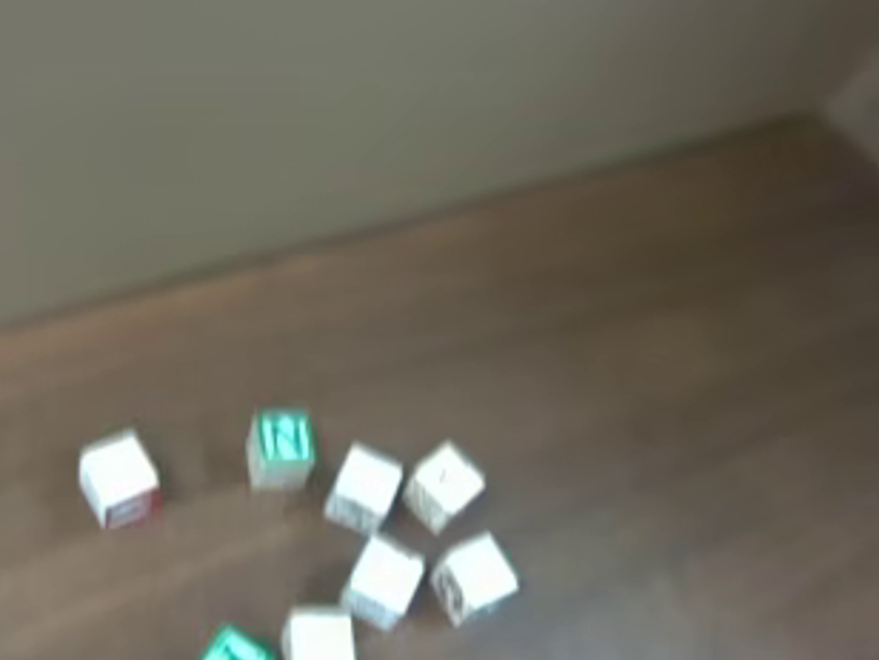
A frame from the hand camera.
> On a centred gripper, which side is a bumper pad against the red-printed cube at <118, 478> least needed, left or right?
right
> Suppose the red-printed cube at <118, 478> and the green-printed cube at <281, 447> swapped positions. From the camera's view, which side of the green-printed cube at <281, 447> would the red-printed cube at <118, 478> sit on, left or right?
right
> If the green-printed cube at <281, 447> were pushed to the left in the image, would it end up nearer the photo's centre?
no
